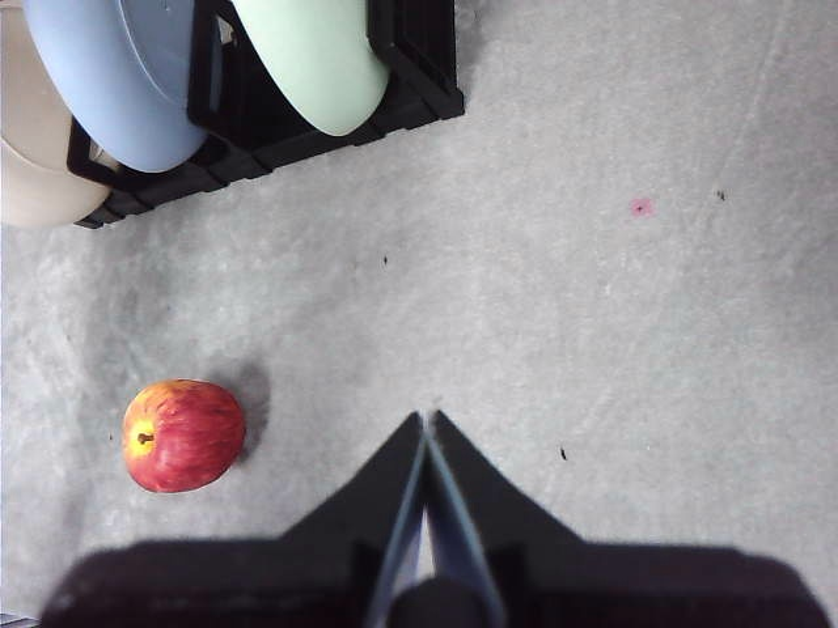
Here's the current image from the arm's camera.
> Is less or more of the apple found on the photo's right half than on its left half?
less
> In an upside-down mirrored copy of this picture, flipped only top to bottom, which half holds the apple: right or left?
left
